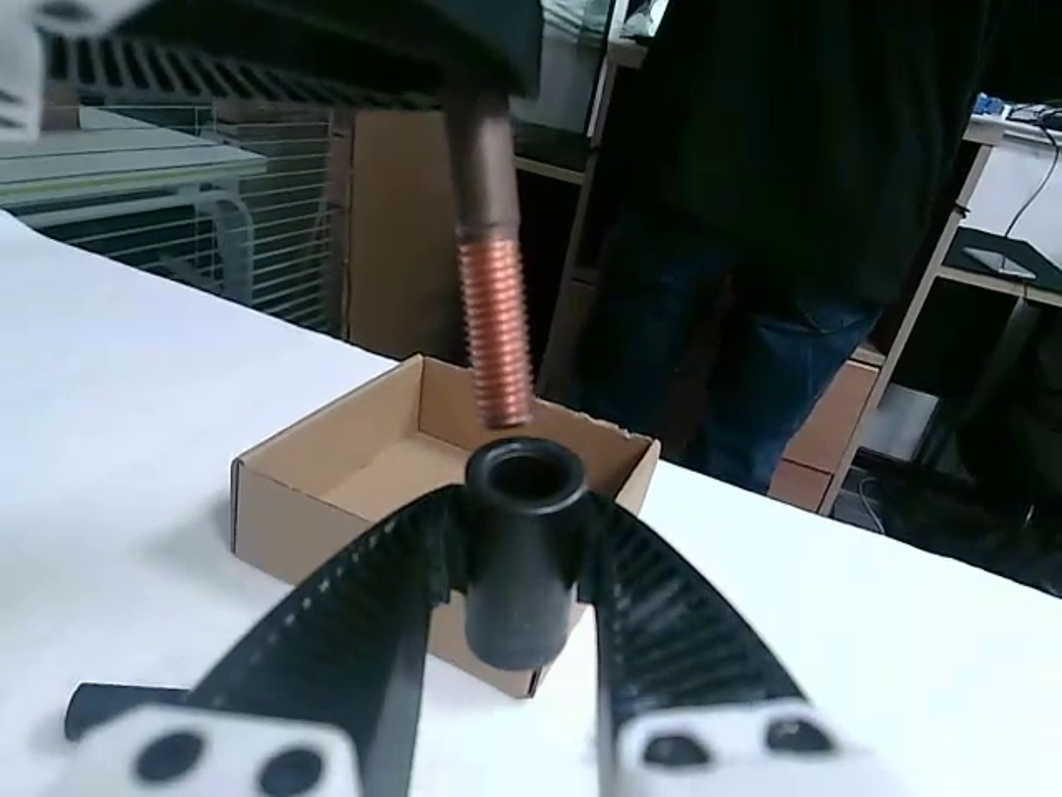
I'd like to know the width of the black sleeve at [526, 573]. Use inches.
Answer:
0.8
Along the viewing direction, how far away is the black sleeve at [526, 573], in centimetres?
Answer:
12.6
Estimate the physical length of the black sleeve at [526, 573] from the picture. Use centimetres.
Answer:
4.4
